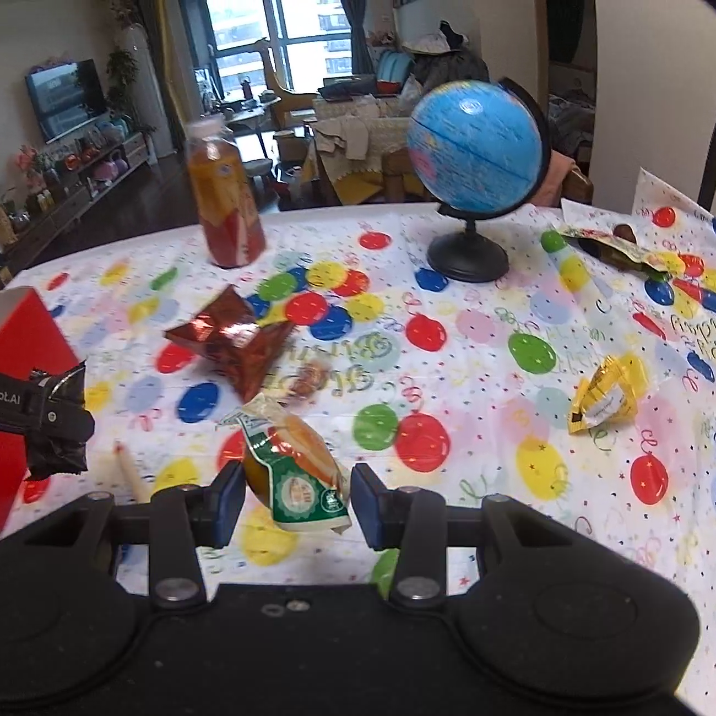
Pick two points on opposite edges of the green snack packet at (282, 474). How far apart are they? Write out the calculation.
Real size ~ 2.9 cm
Opposite edges: (255, 493), (325, 446)
Size in the image = sqrt((325 - 255)**2 + (493 - 446)**2) = 84 px
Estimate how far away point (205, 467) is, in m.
0.29
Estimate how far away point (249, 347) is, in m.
0.32
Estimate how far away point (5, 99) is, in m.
1.98
